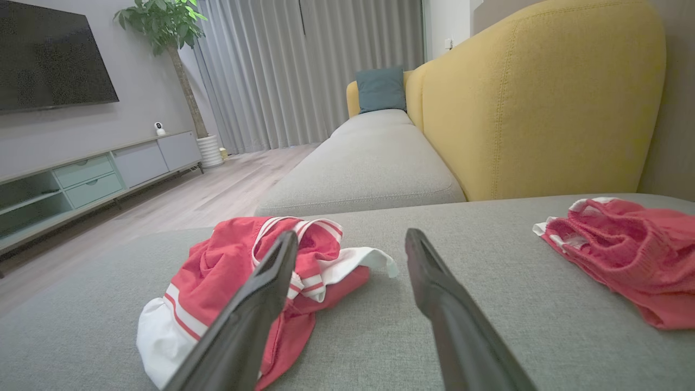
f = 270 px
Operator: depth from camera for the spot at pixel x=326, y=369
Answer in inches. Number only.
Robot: 8.1
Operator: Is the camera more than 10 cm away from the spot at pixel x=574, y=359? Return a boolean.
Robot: True
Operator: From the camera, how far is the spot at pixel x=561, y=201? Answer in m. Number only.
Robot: 0.410
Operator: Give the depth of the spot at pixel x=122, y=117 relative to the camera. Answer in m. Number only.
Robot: 2.517
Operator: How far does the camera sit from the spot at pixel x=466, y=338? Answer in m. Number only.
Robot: 0.063
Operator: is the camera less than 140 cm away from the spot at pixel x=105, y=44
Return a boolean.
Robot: False
